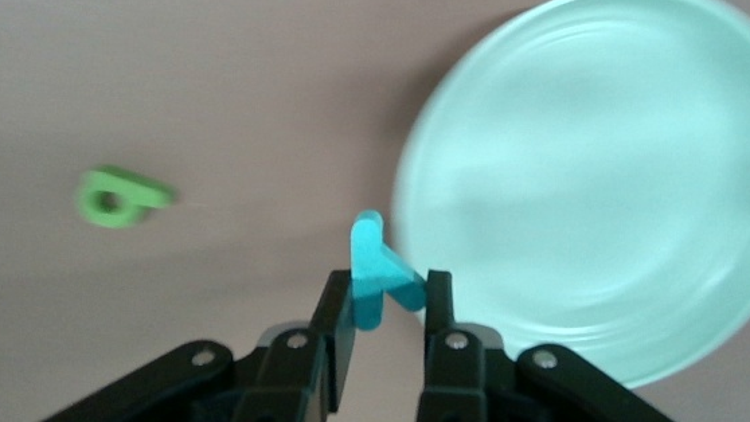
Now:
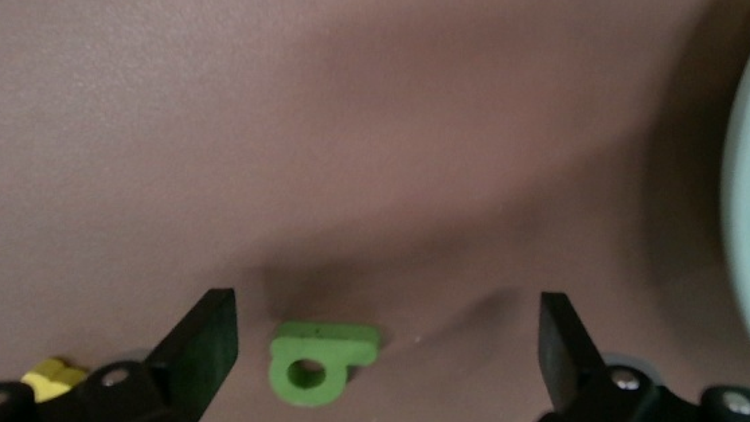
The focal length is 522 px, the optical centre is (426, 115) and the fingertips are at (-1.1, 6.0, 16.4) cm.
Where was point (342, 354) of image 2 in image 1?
[139, 196]
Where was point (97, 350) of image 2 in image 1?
out of view
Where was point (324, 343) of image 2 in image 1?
[128, 184]
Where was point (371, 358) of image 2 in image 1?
[162, 205]
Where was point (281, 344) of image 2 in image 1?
[93, 175]
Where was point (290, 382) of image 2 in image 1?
[90, 204]
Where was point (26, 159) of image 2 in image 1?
out of view
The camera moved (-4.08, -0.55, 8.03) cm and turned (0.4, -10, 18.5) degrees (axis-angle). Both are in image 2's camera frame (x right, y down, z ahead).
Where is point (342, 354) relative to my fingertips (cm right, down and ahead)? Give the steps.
Same point in image 1: (139, 196)
Lens distortion: small
Corrected for the turn = (139, 196) rotated by (-0.4, 10, -18.5) degrees = (284, 261)
Shift in y = 261 - 354 = -93 px
Pixels from centre = 261 - 115 = 146 px
Depth = (focal length * move down - pixels from centre * move ahead) / shift = (522 * (-0.55) - 146 * 8.03) / (-93) = (-287.1 - 1172.38) / (-93) = -1459.48 / (-93) = 15.7 cm
Right of the camera = (x - centre x) * depth / focal length = (342 - 426) * 15.7 / 522 = -2.5 cm
Down from the camera = (y - centre y) * depth / focal length = (354 - 115) * 15.7 / 522 = 7.2 cm
Offset = (right, down, depth) - fingertips = (-2.5, 7.2, 15.7) - (-1.1, 6.0, 16.4) = (-1.4, 1.2, -0.7) cm
Would the fingertips close on that exact spot? maybe
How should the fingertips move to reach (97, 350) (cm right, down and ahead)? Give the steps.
Same point in image 1: out of view, so can't triangulate
Estimated depth ~ 16.2 cm
Right of the camera ~ -10.4 cm
Down from the camera ~ 7.4 cm
Offset = (right, down, depth) - fingertips = (-10.4, 7.4, 16.2) - (-1.1, 6.0, 16.4) = (-9.3, 1.4, -0.2) cm
Would the fingertips close on that exact spot? no
